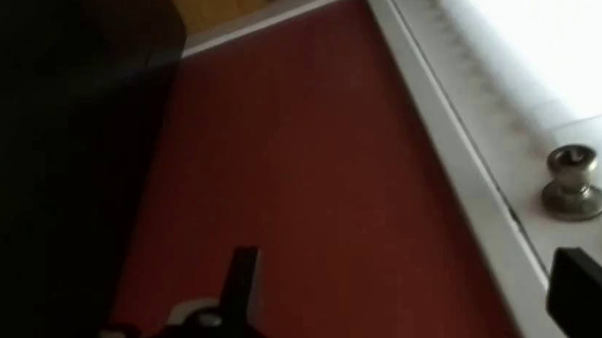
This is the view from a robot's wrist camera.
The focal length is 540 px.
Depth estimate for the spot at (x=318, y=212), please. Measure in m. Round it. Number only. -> 0.64
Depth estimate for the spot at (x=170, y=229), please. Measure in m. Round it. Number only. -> 0.72
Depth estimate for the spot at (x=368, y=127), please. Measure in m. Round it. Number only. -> 0.74
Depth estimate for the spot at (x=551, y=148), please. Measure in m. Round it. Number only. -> 0.58
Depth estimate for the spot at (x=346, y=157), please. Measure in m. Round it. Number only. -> 0.71
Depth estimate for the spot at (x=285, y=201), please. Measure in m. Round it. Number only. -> 0.68
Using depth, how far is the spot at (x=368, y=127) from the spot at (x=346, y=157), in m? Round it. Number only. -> 0.06
